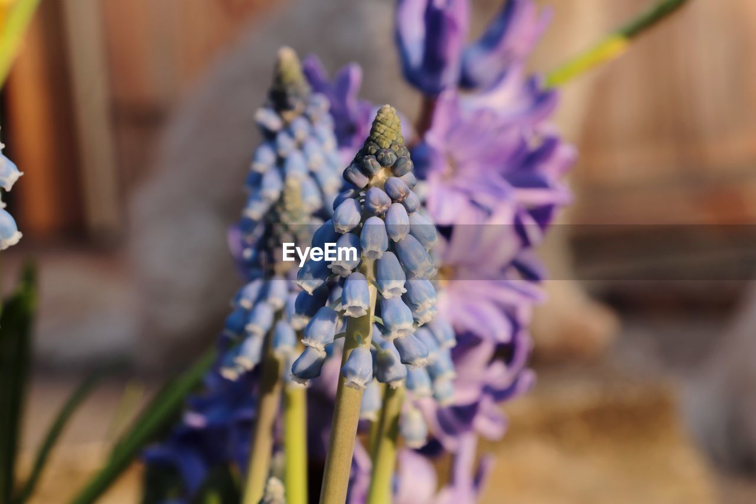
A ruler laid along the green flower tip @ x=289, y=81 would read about 1.1 cm.
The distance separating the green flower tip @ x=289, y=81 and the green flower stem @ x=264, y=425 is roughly 5.7 cm.
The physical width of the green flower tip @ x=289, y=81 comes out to 0.6 cm.
